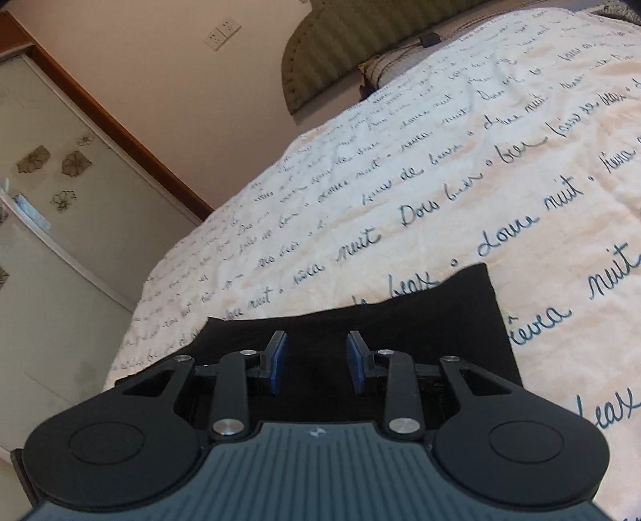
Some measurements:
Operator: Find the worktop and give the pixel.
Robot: not found
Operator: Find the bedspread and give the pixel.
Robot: 440,180
